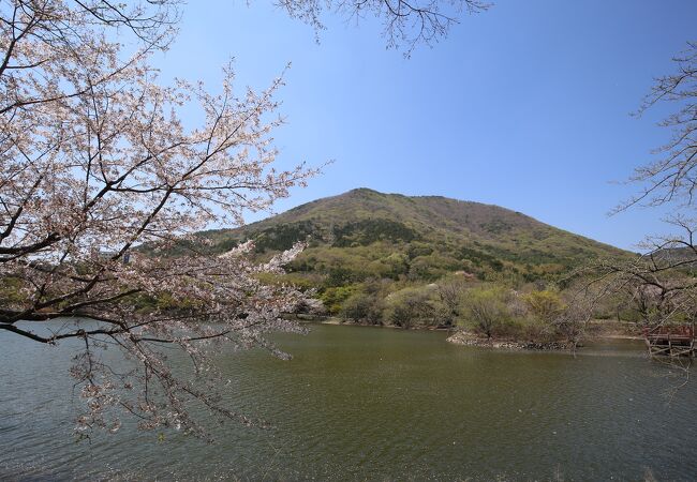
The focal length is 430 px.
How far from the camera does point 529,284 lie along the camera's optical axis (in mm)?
59969

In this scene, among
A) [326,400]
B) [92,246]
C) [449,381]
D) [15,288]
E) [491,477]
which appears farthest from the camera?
[449,381]

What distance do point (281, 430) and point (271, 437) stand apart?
0.71 m

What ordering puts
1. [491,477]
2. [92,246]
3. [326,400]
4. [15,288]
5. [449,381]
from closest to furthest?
1. [92,246]
2. [15,288]
3. [491,477]
4. [326,400]
5. [449,381]

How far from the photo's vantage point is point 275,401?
14680mm

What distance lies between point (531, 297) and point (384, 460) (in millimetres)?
31176

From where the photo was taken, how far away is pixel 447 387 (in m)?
17.9

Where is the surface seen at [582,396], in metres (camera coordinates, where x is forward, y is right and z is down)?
(16.66, 9.13, 6.08)

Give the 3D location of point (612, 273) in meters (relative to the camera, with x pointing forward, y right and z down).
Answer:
(5.98, 3.70, 0.46)

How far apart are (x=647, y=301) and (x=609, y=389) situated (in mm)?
14039

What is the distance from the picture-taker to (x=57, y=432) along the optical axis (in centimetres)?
1088

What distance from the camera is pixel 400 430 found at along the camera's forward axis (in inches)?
479

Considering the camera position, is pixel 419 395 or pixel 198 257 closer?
pixel 198 257

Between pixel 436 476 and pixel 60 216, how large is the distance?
8924 mm

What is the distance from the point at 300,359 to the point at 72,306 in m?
20.9

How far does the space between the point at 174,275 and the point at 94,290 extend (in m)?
0.86

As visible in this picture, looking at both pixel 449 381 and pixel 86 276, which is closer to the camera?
pixel 86 276

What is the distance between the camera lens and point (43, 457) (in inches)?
372

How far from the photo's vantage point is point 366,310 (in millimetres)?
59156

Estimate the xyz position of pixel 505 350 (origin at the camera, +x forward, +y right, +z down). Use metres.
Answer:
(31.38, 11.53, 8.07)

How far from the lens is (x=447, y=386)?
1808 cm

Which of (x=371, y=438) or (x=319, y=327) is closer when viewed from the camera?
(x=371, y=438)

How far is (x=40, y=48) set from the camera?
407 centimetres
